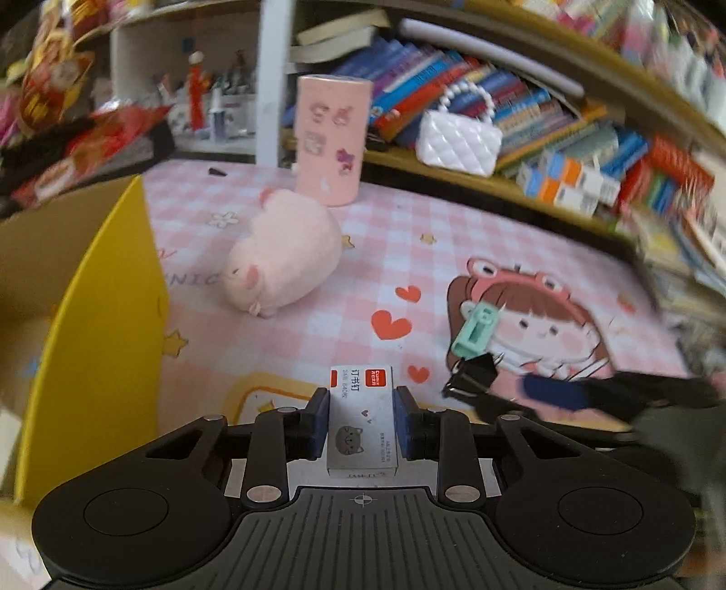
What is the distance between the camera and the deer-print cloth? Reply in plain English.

I can't spot any deer-print cloth.

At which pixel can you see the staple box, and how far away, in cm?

x=362, y=431, 12.9 centimeters

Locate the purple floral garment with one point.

I can't spot any purple floral garment.

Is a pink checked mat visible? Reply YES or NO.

YES

